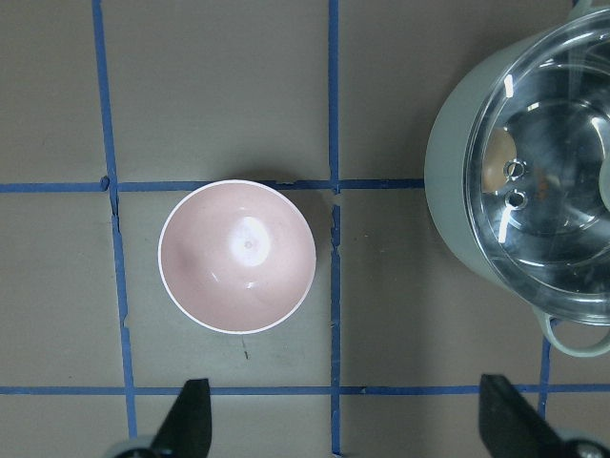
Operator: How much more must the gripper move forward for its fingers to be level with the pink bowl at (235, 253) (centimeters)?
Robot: 31.4
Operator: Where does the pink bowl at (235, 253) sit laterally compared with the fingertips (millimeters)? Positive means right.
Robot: -90
